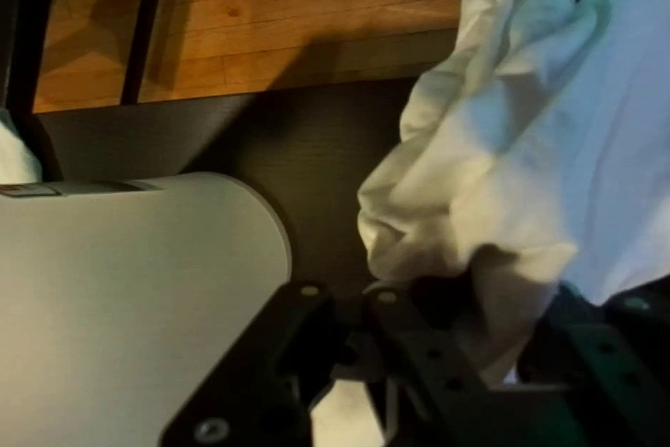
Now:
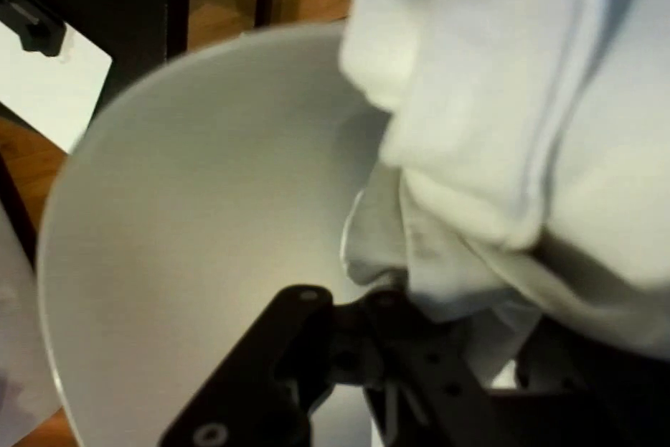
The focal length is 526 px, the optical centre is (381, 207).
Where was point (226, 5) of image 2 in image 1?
[111, 56]
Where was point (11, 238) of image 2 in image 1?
out of view
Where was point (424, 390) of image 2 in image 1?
on the gripper
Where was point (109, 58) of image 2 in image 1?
out of view
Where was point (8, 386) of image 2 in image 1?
out of view
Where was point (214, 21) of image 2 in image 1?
[97, 68]
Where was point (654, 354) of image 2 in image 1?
on the gripper
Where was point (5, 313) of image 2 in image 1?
out of view
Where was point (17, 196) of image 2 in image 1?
out of view
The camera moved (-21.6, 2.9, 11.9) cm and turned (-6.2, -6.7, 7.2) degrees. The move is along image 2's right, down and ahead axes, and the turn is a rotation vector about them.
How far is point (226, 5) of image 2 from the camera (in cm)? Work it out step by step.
In image 1: (111, 56)
Lens distortion: small
With the camera's turn undone = (111, 56) rotated by (6.2, 6.7, -7.2) degrees = (158, 33)
Parallax in x = 158 - 226 = -68 px
Pixels from centre = 158 - 381 = -223 px
Depth = (focal length * move right - pixels from centre * move ahead) / parallax = (526 * (-21.6) - (-223) * 11.9) / (-68) = (-11361.6 - (-2653.7)) / (-68) = -8707.9 / (-68) = 128.1 cm
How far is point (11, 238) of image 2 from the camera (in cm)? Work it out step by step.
In image 1: out of view, so can't triangulate
Estimated depth: about 151.8 cm
